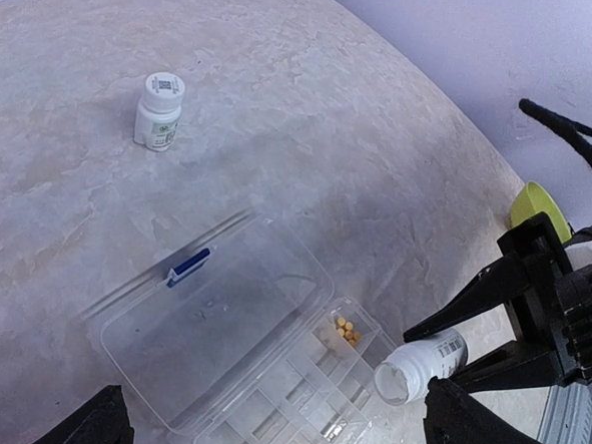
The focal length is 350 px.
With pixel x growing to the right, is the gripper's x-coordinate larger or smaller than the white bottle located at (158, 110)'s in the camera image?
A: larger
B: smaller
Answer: A
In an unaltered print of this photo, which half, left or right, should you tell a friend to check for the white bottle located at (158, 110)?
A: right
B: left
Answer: B
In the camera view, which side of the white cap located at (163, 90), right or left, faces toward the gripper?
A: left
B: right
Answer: B
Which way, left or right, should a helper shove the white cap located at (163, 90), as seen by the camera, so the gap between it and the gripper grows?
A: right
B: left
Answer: B
